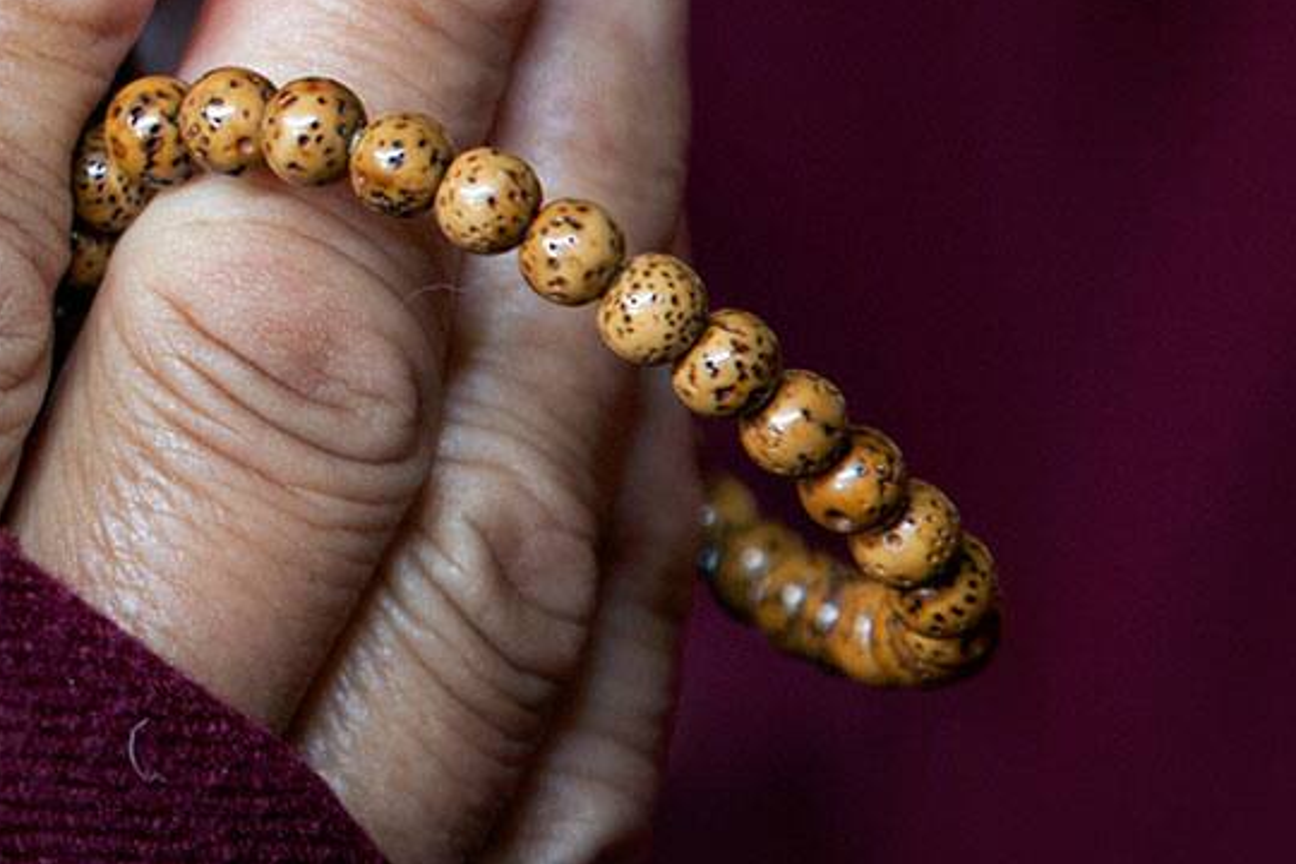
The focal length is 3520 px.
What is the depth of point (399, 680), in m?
0.23
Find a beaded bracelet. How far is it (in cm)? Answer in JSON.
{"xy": [642, 320], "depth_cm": 21.5}
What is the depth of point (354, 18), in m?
0.23
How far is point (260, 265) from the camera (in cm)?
21.8
